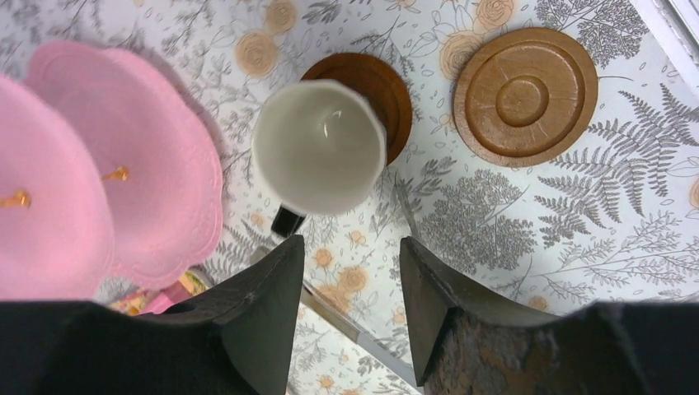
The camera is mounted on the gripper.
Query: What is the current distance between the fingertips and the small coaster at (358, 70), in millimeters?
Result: approx. 201 mm
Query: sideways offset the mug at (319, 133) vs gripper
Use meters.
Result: left 0.029 m
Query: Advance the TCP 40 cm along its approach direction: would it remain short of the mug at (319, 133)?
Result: no
